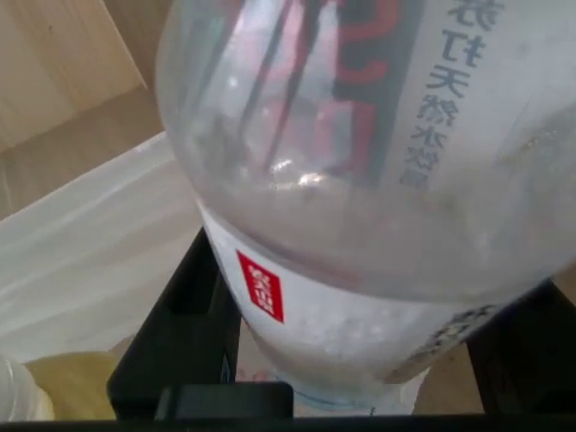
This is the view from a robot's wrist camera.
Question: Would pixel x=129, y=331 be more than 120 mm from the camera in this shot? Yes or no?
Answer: yes

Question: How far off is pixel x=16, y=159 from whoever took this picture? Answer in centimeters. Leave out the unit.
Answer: 49.4

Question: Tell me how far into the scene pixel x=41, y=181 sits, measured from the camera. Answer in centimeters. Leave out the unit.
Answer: 45.2

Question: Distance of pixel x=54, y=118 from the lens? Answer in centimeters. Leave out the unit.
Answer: 51.6

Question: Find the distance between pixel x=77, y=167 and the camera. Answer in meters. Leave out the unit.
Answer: 0.458

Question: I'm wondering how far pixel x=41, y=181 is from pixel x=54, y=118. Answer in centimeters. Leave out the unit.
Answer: 11.1

